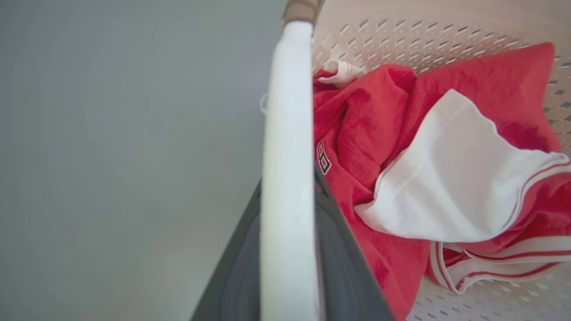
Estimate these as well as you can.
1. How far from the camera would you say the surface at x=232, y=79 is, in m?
0.217 m
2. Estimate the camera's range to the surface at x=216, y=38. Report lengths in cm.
21.8 cm
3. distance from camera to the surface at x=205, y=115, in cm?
21.5 cm
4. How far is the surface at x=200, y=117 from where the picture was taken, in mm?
214 mm
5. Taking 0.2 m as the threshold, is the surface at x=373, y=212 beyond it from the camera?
no
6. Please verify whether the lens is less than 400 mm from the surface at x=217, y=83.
yes
